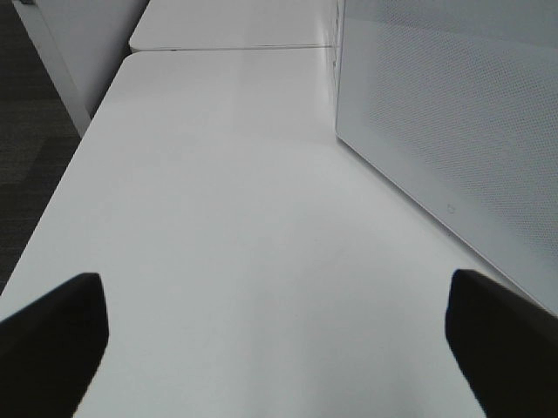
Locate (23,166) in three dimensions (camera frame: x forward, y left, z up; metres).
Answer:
(1.544, 0.903, 0.083)

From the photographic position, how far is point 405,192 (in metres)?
0.450

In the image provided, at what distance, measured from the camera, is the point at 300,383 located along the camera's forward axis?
0.334 m

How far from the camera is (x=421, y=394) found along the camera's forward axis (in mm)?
324

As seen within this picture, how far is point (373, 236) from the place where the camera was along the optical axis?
1.390 feet

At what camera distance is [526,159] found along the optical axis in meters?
0.308

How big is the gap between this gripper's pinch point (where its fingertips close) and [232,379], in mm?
250

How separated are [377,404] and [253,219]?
0.672ft

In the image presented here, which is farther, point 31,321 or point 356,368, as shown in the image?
point 356,368

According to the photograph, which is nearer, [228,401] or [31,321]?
[31,321]

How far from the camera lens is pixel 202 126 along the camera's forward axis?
559 millimetres

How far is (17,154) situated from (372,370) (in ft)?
5.390

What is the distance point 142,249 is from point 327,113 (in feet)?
0.933

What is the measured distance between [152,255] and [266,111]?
0.248 m

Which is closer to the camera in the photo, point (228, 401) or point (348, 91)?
point (228, 401)

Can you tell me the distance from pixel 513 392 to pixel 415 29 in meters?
0.311

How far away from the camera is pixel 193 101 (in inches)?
23.51

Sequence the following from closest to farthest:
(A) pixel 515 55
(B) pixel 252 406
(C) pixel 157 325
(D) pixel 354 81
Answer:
(A) pixel 515 55 < (B) pixel 252 406 < (C) pixel 157 325 < (D) pixel 354 81

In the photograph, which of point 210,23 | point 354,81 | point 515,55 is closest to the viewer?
point 515,55

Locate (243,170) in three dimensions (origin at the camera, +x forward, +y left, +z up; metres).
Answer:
(0.499, 0.039, 0.023)

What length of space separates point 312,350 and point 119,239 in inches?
8.89

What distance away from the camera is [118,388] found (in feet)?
1.117

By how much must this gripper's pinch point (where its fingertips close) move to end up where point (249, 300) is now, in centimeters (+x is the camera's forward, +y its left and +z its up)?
(26.4, 2.4, -6.7)

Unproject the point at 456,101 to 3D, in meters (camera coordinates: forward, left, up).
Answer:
(0.340, -0.140, 0.070)

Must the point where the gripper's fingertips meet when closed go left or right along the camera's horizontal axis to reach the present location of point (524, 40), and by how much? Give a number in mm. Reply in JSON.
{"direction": "right", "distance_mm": 154}

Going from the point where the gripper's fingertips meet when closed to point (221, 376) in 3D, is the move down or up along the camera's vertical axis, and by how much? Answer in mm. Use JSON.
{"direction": "down", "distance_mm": 115}

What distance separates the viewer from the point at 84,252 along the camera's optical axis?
1.425 feet
